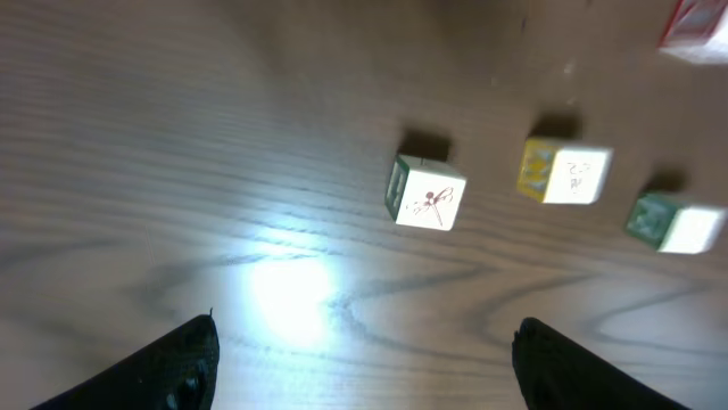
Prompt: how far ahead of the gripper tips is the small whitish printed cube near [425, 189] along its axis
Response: 0.090 m

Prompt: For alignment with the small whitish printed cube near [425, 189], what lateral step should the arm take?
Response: Right: 0.029 m

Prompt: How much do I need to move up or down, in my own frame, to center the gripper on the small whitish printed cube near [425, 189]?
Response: Up: 0.002 m

